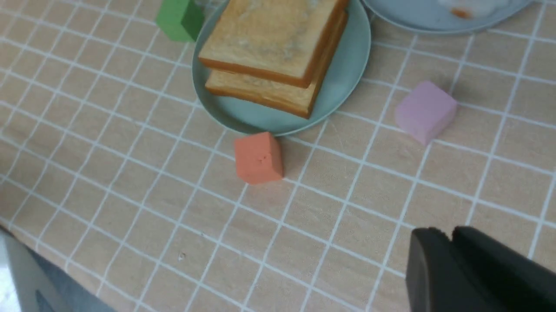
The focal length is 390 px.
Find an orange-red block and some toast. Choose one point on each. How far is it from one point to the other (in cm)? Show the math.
Orange-red block: pixel (259, 169), depth ≈ 34.6 cm
Toast: pixel (265, 43), depth ≈ 36.7 cm
Offset in the image plane ≈ 11.7 cm
Depth offset = 36.7 - 34.6 = 2.1 cm
Total distance = sqrt(offset in the image plane^2 + depth offset^2) = sqrt(11.7^2 + 2.1^2) = 11.9 cm
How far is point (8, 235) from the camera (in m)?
0.438
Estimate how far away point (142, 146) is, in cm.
43.0
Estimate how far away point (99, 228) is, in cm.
41.0
